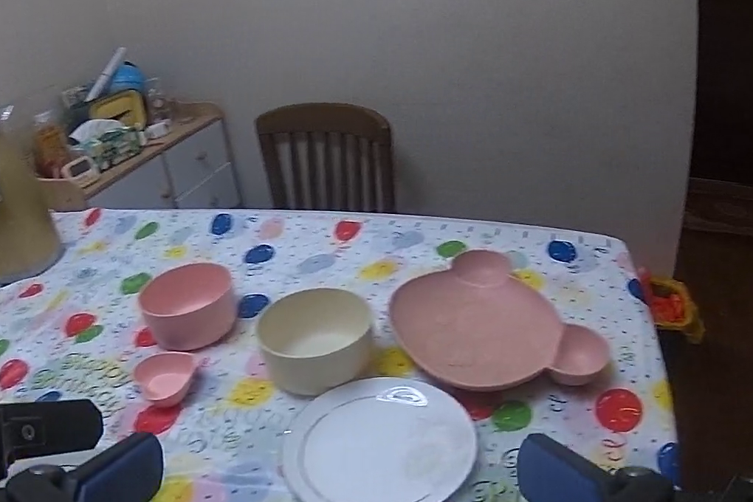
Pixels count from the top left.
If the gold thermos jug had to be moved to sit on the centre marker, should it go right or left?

Right.

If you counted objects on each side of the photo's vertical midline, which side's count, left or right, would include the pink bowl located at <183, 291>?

Left.

